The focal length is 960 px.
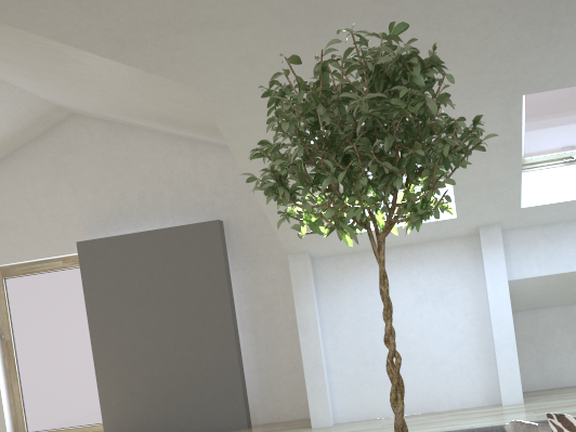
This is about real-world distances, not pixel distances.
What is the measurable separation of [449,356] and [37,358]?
4.86 m

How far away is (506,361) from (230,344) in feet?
9.65

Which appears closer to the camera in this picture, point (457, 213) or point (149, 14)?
point (149, 14)

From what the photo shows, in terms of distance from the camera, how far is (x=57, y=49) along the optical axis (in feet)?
21.9

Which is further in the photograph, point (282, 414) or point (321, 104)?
point (282, 414)

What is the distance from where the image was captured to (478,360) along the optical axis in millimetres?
9160

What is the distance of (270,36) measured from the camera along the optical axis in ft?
21.1

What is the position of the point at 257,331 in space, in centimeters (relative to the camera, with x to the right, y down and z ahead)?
(-34, 126, 1043)

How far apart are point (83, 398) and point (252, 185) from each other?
4181 mm

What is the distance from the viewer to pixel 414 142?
3.17 m

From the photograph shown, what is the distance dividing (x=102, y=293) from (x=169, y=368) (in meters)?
1.10

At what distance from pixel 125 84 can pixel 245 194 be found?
3.14m

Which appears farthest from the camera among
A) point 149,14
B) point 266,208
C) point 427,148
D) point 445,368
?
point 445,368

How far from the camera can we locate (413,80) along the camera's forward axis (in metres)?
2.98

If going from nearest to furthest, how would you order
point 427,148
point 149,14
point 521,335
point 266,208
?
point 427,148 → point 149,14 → point 266,208 → point 521,335

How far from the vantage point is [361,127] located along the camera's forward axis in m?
3.28

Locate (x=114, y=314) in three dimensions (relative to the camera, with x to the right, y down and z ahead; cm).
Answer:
(-188, 107, 1042)

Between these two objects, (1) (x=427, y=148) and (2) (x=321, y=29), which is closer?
(1) (x=427, y=148)

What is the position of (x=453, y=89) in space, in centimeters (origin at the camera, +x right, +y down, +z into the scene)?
(119, -90, 709)

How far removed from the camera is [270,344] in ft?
34.1

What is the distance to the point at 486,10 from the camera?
6335 millimetres

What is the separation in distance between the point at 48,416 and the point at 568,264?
6.08m

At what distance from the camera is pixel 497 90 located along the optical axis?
7136 mm
